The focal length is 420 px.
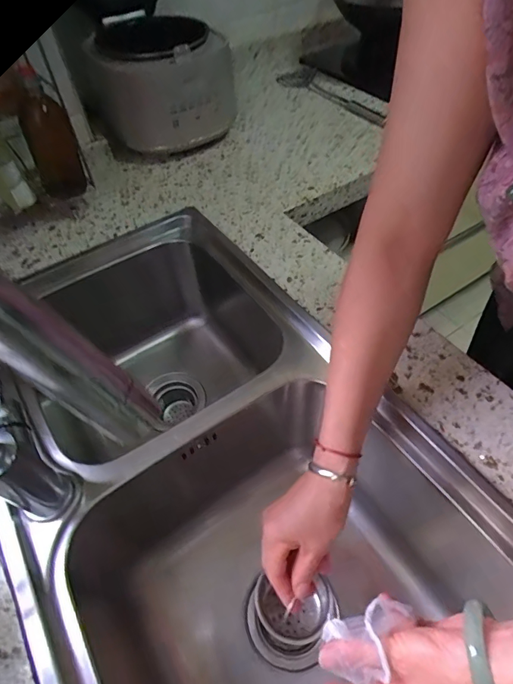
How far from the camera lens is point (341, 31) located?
1116 mm

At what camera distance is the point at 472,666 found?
0.286 m

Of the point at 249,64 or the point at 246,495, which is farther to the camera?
the point at 249,64

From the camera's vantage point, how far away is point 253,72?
1.047m

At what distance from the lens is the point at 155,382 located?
2.347ft

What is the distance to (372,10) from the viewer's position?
0.998 metres

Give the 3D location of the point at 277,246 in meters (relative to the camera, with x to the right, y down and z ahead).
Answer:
(0.031, -0.142, 0.624)

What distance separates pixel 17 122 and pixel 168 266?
284 mm

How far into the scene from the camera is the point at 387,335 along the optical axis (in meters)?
0.368

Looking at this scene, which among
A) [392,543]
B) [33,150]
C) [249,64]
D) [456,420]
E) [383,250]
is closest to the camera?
[383,250]

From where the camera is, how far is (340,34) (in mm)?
1117

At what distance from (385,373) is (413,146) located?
185 millimetres

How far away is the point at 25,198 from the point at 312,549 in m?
0.620

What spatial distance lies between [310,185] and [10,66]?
453 millimetres

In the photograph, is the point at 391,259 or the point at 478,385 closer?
the point at 391,259

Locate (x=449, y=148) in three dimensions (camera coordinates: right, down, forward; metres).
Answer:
(0.129, -0.130, 0.281)

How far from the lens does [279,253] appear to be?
24.18 inches

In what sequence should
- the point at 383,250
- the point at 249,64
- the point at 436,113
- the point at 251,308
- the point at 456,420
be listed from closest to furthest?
the point at 436,113 < the point at 383,250 < the point at 456,420 < the point at 251,308 < the point at 249,64

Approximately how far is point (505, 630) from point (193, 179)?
0.717 m

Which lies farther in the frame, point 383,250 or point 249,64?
point 249,64

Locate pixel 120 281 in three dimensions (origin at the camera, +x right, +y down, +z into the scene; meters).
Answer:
(-0.212, -0.095, 0.653)

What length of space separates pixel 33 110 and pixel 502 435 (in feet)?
2.326

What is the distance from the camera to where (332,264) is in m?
0.592
